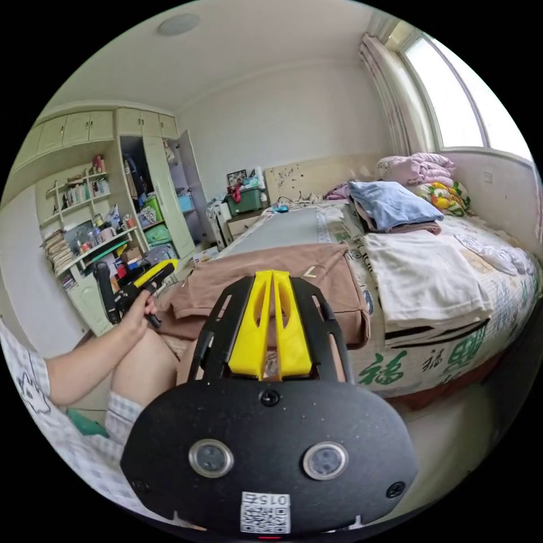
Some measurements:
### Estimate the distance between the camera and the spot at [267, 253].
25 inches

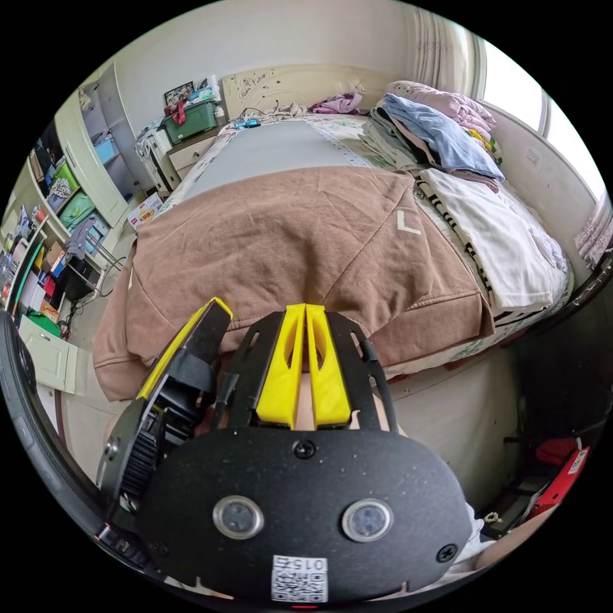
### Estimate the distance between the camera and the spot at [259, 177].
13 inches

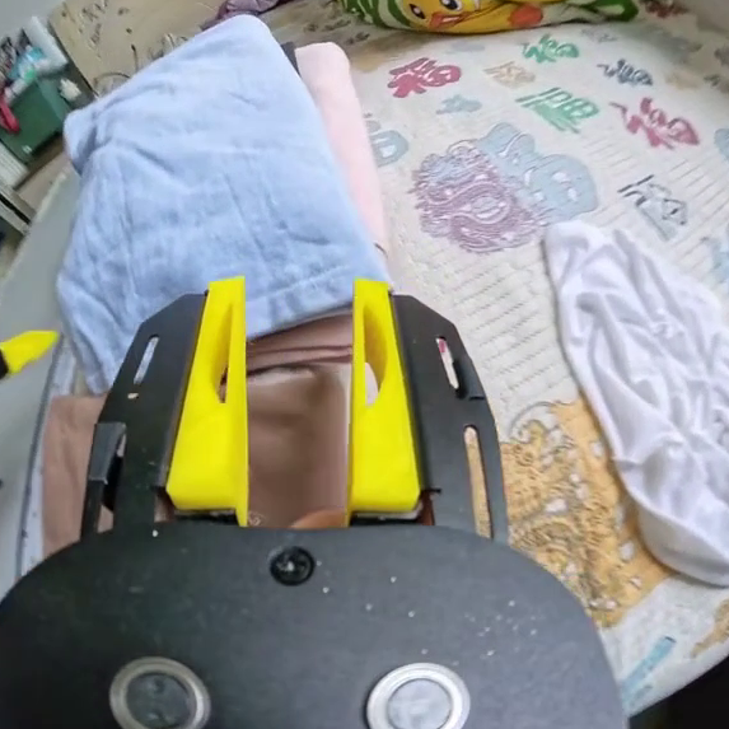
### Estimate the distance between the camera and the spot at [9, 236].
77 inches

